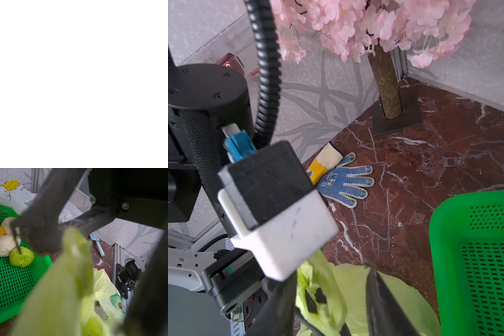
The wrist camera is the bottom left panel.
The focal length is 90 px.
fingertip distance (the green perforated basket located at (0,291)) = 31.5 centimetres.
